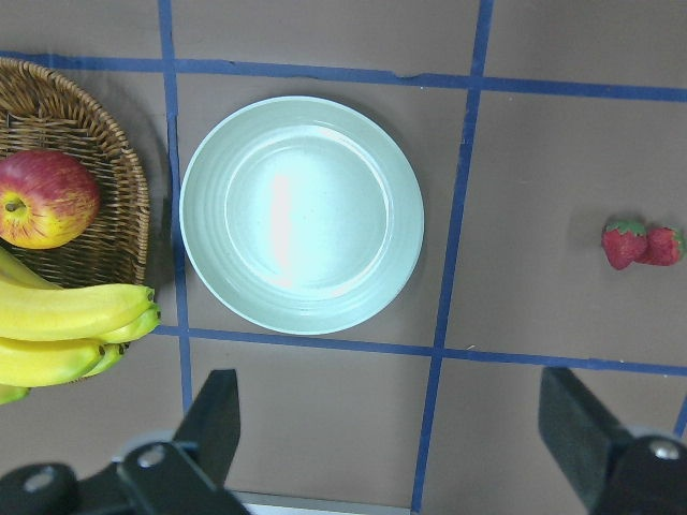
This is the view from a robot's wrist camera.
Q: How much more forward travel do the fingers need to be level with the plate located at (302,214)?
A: About 26.9cm
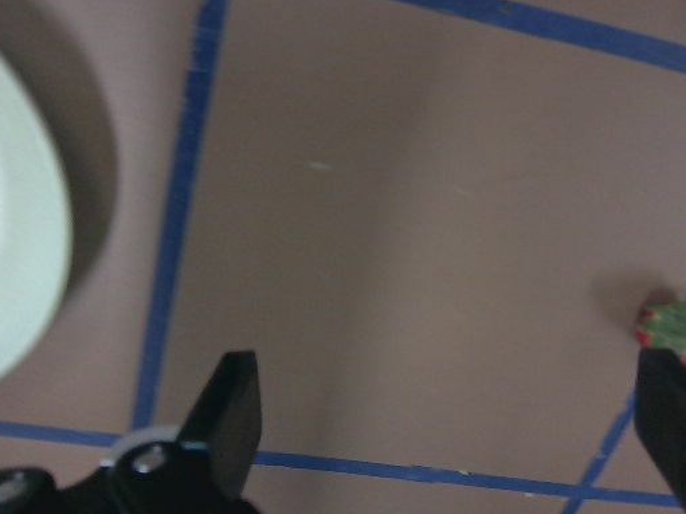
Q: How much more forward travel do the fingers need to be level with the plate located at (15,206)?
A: About 7.5cm
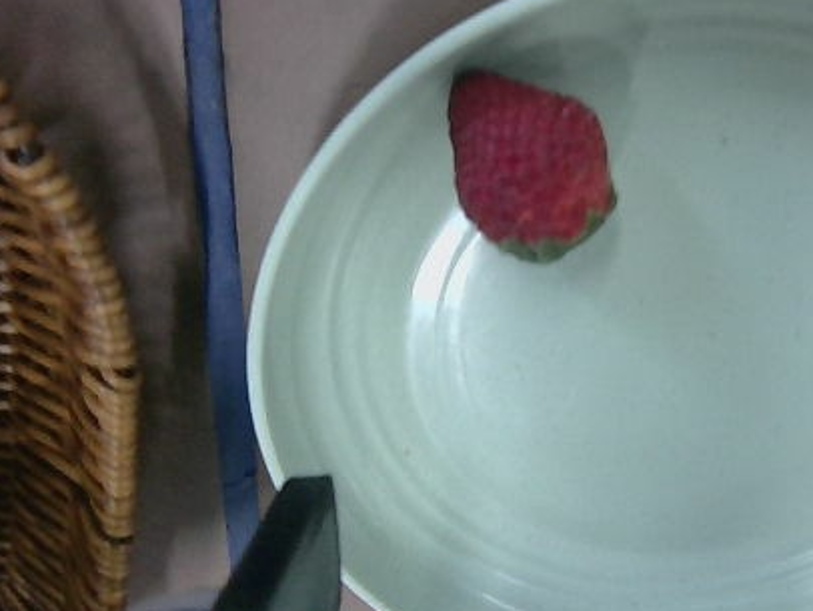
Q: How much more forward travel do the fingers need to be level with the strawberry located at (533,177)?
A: About 2.6cm
